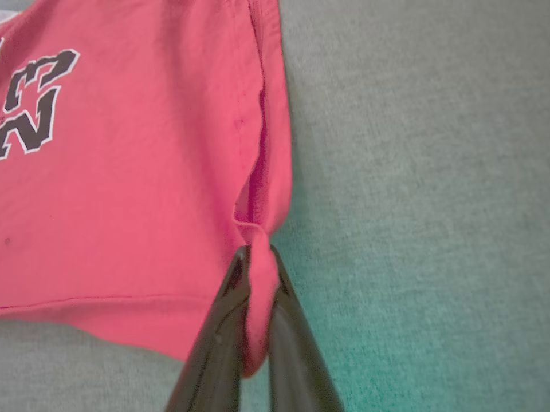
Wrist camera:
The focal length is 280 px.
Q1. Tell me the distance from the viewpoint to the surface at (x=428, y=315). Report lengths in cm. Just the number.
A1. 12.0

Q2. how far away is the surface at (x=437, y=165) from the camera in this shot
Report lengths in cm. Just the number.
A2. 14.2

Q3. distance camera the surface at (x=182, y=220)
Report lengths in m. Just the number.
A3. 0.138

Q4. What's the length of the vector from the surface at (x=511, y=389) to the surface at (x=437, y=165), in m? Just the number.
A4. 0.098

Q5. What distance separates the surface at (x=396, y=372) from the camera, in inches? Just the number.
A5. 4.5

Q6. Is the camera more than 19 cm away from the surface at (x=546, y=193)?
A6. No.

